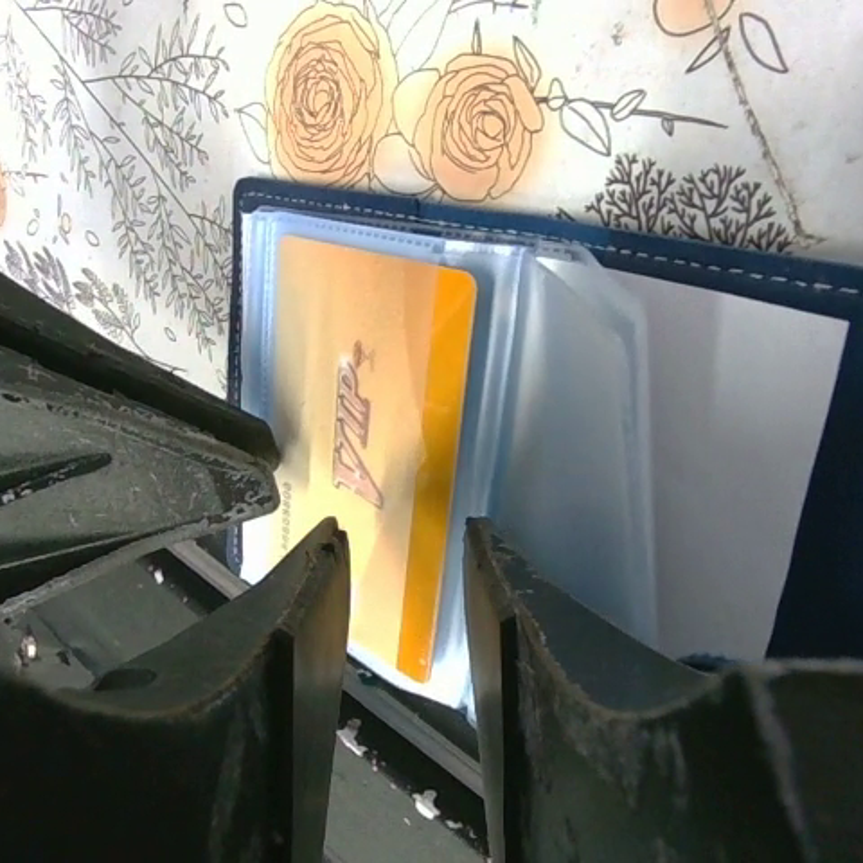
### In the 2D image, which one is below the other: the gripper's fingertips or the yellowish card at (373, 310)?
the gripper's fingertips

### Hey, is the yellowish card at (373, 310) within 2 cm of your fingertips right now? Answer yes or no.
no

